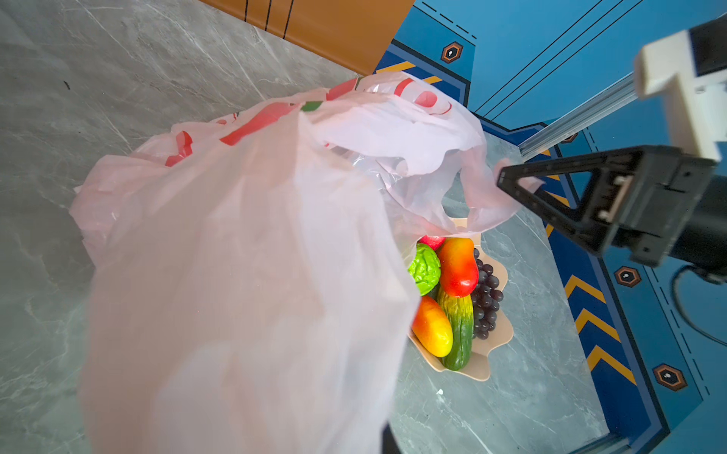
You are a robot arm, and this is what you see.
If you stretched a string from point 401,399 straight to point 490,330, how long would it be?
It's about 17.7 centimetres.
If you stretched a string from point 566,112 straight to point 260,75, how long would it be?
It's about 82.8 centimetres.
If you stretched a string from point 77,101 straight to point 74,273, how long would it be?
It's about 19.7 centimetres.
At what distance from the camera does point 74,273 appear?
25.3 centimetres from the camera.
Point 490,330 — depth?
It's 41.1 centimetres away.
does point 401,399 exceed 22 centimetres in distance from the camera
yes
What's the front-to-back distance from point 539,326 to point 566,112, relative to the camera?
16.8 centimetres farther.
